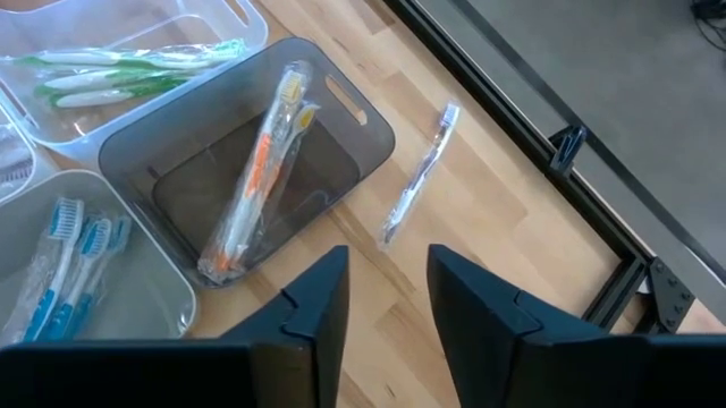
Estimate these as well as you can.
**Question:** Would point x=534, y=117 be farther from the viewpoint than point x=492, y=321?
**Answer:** Yes.

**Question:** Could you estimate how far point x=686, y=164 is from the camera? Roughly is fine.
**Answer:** Roughly 170 centimeters.

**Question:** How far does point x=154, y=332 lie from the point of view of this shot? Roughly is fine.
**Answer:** Roughly 30 centimeters.

